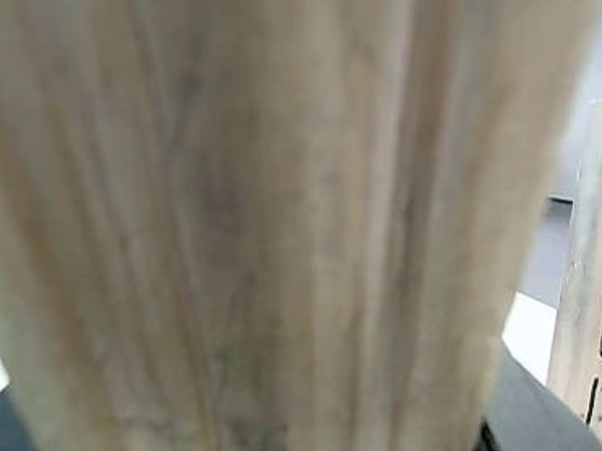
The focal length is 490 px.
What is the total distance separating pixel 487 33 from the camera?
0.041m

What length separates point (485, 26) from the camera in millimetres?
41

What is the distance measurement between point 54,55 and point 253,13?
0.016 m

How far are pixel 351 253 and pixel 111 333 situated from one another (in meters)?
0.025

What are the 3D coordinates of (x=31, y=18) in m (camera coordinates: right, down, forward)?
(-0.020, -0.015, 0.037)

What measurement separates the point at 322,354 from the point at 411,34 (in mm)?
30

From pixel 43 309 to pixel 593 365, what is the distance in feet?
0.897

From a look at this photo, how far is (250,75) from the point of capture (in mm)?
40

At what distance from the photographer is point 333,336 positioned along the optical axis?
0.049m

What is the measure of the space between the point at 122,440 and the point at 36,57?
0.130 feet

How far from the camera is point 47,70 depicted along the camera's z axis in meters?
0.038

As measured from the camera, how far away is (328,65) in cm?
4.0

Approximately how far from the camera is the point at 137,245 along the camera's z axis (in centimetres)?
4.4

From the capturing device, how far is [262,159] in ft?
0.138

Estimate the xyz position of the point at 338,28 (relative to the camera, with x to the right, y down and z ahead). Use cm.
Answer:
(0.3, -1.5, 3.9)

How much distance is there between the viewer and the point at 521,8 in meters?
0.041

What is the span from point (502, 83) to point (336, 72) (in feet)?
0.045

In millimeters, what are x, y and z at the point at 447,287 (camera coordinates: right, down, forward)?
(14, 6, 49)
